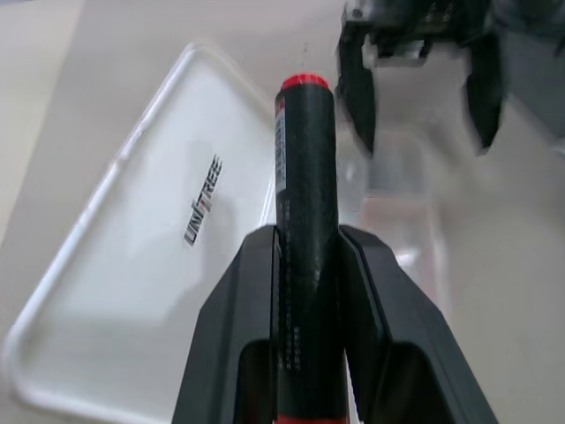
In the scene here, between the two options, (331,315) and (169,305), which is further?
(169,305)

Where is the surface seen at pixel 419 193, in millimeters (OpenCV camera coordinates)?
(89, -13, 225)

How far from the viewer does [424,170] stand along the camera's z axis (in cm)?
23.7

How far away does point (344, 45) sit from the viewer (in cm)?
21.8

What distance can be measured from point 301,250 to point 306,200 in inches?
0.53

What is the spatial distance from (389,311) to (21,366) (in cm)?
11.2

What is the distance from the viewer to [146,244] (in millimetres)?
146

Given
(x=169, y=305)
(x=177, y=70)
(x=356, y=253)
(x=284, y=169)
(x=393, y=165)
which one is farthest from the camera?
(x=393, y=165)

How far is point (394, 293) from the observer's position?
6.6cm

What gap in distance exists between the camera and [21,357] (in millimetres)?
107

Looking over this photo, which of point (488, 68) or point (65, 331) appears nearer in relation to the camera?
point (65, 331)

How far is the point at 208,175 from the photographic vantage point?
0.596ft

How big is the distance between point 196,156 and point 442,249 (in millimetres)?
146

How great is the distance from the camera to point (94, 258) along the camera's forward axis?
12.9cm

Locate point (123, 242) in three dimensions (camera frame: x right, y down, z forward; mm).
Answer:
(-63, 12, 139)

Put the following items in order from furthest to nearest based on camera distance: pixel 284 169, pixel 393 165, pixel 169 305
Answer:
pixel 393 165
pixel 169 305
pixel 284 169

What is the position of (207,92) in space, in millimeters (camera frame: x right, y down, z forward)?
(-42, -69, 200)

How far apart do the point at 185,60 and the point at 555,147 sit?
24.7 centimetres

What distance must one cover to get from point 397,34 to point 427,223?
0.114 meters

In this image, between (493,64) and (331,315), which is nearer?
(331,315)

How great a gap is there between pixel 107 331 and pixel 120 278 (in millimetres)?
20

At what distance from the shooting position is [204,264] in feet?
0.533

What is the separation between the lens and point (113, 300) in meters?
0.130
